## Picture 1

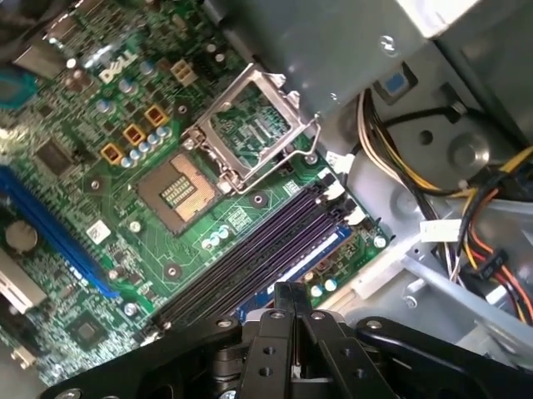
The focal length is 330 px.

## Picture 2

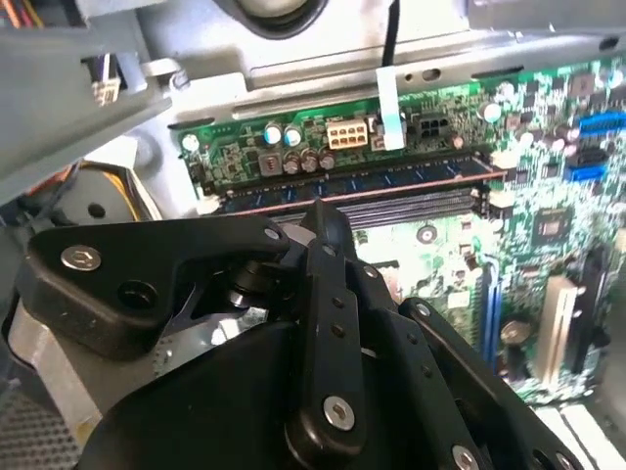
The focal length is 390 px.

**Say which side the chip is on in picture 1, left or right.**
left

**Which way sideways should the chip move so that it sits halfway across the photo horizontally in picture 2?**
left

